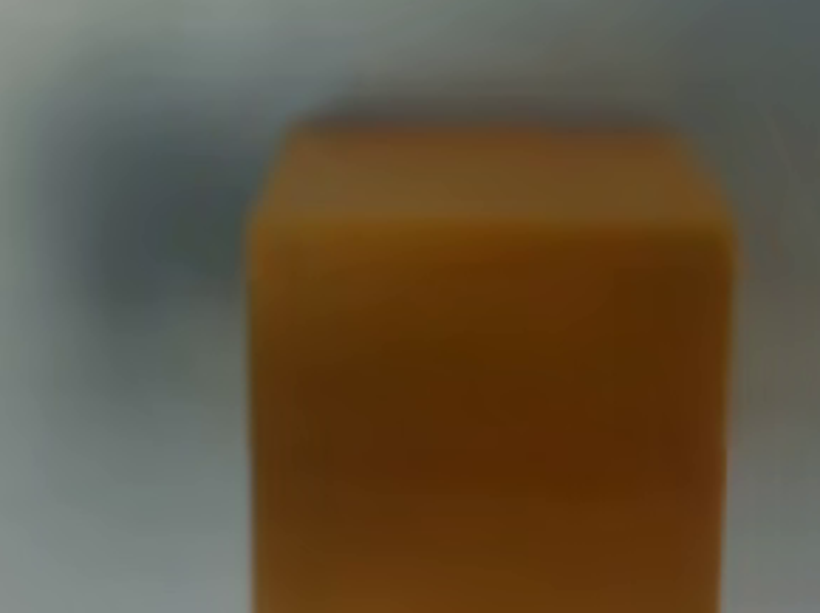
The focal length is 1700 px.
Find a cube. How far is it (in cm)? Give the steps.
Location: (487, 391)
Endpoints: (248, 395), (726, 400)
Apparent size = √((726 - 248)² + (400 - 395)²) = 478 px
Actual size ≈ 3.8 cm
Depth = focal length × actual size / apparent size = 1700 × 3.8 / 478 = 13.5 cm
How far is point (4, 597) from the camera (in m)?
0.181
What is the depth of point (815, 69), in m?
0.166
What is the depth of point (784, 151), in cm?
16.7
